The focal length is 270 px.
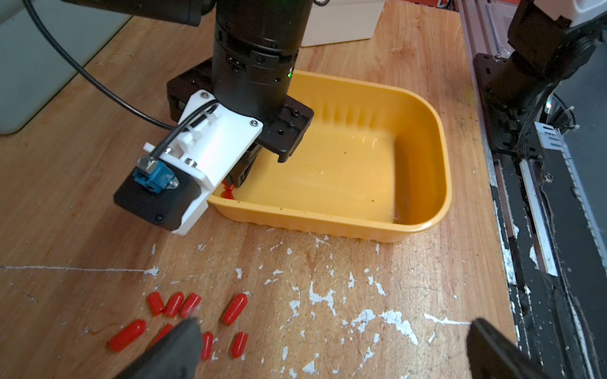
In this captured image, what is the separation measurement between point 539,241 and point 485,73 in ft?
0.883

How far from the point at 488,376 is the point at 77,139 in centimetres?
41.3

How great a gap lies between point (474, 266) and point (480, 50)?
39.0cm

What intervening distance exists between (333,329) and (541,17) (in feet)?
1.309

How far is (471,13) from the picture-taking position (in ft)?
1.666

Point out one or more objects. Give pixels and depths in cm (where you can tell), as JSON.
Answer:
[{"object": "tray", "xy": [335, 222]}, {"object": "bench", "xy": [419, 262], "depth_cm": 27.1}]

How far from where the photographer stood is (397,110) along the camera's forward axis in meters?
0.316

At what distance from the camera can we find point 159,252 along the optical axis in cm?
27.2

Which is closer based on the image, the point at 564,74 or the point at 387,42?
the point at 564,74

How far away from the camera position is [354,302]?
253 mm

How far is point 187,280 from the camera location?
0.855 feet

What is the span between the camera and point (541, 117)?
1.239 feet

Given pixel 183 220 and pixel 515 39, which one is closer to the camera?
pixel 183 220

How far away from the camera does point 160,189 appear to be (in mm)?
157

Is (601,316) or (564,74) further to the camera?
(564,74)

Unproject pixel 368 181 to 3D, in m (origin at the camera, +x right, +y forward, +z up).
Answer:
(0.078, 0.312, 0.009)

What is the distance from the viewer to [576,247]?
28.0 centimetres

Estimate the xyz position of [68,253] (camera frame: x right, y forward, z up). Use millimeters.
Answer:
(-212, 271, -54)
